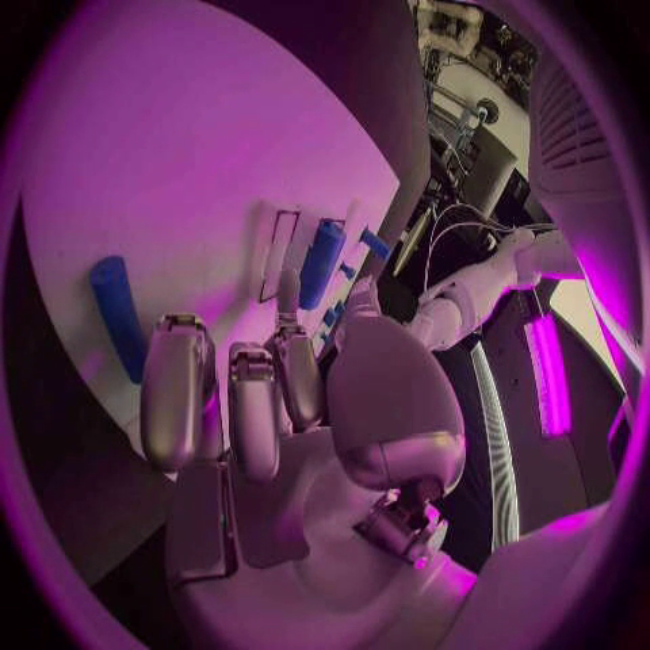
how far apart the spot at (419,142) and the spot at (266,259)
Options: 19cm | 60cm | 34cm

34cm

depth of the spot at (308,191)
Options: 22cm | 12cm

12cm

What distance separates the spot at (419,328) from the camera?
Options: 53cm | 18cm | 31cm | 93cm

31cm

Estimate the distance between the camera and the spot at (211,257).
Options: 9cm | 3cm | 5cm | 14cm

9cm

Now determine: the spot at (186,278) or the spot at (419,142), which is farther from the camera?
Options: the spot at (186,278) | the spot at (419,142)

the spot at (419,142)

